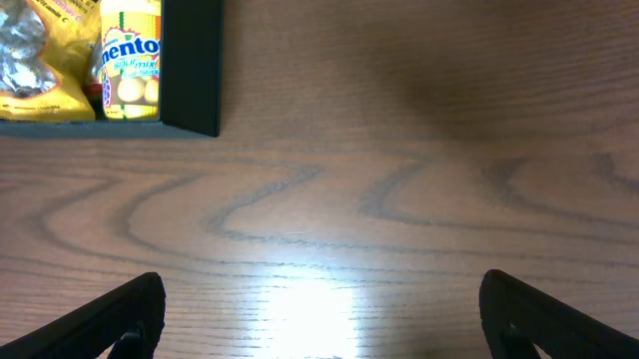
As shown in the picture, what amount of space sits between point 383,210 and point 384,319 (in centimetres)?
8.9

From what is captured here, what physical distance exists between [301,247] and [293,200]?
0.04 m

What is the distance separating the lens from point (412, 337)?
0.26 metres

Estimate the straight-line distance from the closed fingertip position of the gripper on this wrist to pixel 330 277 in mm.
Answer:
184

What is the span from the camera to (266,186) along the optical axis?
282 mm

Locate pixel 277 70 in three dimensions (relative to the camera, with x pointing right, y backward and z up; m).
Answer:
(-0.034, -0.282, 0.094)

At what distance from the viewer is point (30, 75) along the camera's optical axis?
246 millimetres

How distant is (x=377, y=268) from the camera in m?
0.27

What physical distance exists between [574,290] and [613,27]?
7.85 inches

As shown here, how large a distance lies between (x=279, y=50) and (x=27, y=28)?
0.19 meters

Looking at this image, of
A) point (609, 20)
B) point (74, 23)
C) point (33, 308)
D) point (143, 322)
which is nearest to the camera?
point (143, 322)

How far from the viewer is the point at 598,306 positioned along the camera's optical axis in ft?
0.78

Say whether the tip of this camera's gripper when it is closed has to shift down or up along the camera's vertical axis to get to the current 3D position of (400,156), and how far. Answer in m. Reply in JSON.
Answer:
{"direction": "up", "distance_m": 0.053}

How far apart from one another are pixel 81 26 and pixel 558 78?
384 mm

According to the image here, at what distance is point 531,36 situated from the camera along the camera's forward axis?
0.817 ft

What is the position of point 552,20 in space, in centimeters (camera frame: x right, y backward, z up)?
(18.2, -24.7, 12.2)

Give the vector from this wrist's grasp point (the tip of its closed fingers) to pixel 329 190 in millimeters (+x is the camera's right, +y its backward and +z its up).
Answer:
(11, -178, 24)

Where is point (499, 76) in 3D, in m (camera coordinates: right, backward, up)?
(0.144, -0.252, 0.080)

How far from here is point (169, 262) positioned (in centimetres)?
29.6

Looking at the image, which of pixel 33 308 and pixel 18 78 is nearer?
pixel 18 78

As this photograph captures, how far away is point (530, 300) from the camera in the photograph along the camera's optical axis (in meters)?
0.07

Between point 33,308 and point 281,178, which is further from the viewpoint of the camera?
point 33,308

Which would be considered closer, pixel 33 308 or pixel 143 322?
pixel 143 322

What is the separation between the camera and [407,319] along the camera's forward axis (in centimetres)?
26.1

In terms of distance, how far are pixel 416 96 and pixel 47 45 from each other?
30.0 cm

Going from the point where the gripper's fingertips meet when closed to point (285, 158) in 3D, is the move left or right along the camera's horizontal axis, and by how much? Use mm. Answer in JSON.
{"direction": "left", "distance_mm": 27}

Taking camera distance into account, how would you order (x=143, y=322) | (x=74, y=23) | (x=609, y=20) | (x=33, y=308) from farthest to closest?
(x=33, y=308)
(x=74, y=23)
(x=609, y=20)
(x=143, y=322)
